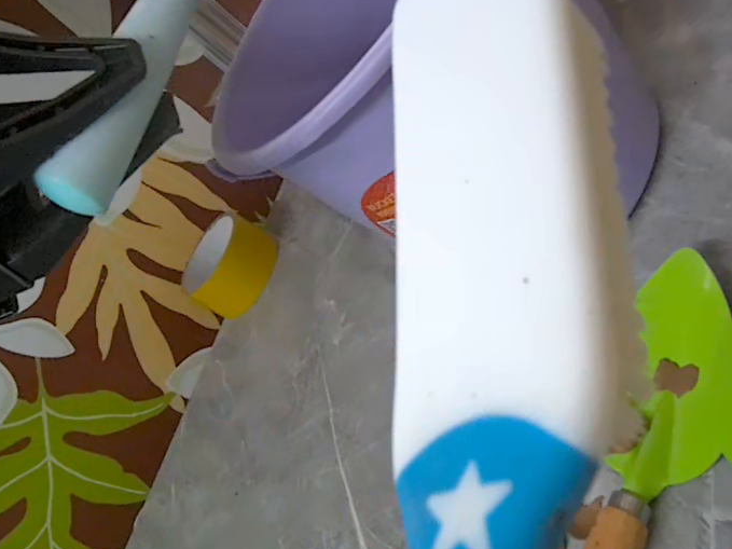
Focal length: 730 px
How far does the camera sit from the point at (373, 78)?
Answer: 29.0 centimetres or so.
Quick one: depth of the point at (498, 249)?
Answer: Roughly 10.5 centimetres from the viewpoint.
Let me know the depth of the point at (235, 83).
Answer: 43.2 centimetres.
I'd like to know which is nearer the camera: the point at (64, 124) or the point at (402, 124).
Answer: Looks like the point at (402, 124).
Is the point at (426, 158) less than 7 centimetres from the camera? Yes or no?
Answer: No.
From the camera, how far is the point at (571, 471)?
Answer: Somewhere near 8.6 centimetres.
Taking depth into account, what's the distance between the point at (373, 78) and the point at (426, 158)?
Answer: Close to 17.7 centimetres.
